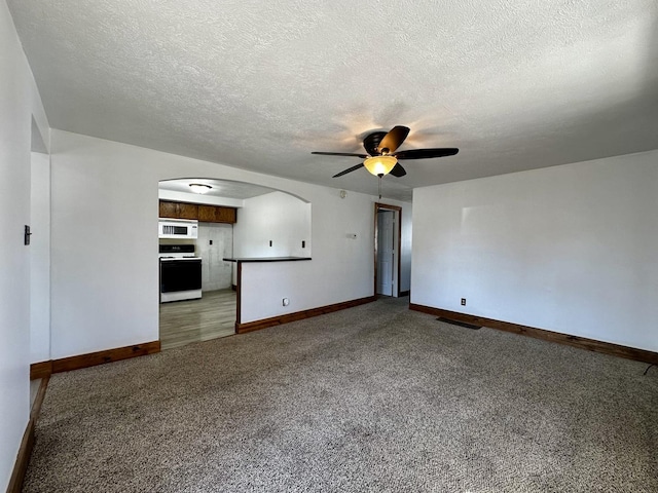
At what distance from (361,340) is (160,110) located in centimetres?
327

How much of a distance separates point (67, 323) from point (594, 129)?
5.39 meters

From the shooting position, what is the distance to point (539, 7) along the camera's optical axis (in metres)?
1.25

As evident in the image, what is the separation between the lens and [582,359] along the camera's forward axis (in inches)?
123

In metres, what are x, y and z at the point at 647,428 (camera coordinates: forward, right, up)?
(1.94, 2.24, -1.28)

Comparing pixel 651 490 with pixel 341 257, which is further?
pixel 341 257

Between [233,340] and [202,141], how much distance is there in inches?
97.5

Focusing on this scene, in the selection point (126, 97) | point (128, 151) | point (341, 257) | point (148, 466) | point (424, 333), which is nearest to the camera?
point (148, 466)

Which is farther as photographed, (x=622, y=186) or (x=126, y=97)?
(x=622, y=186)

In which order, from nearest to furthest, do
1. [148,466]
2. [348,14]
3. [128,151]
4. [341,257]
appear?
[348,14]
[148,466]
[128,151]
[341,257]

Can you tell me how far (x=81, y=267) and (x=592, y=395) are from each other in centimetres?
494

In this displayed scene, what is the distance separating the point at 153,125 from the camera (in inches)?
100

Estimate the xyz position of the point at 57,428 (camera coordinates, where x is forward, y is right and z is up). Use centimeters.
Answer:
(189, -186, -125)

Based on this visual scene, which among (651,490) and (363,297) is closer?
(651,490)

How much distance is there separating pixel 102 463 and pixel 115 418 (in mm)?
478

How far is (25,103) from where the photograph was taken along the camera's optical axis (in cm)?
161

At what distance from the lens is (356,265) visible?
5.66 metres

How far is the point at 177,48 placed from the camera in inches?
60.4

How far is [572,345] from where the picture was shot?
3.58 m

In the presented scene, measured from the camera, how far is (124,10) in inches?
50.7

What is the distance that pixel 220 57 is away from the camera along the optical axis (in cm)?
159

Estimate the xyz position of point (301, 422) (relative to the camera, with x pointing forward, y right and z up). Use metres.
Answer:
(1.96, -0.19, -1.25)

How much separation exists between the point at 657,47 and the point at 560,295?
3.12 metres
